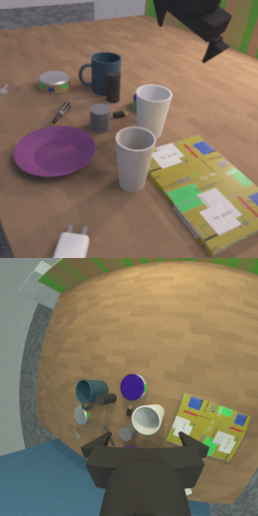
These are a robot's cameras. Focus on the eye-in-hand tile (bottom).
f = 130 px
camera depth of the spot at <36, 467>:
0.592 metres
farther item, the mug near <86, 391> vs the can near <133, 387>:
The mug
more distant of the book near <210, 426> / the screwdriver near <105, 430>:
The screwdriver
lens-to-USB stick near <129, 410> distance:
0.428 metres
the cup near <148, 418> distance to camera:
0.382 metres
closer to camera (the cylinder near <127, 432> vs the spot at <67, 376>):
The cylinder near <127, 432>
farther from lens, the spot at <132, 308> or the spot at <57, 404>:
The spot at <57, 404>
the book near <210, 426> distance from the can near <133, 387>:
0.266 metres
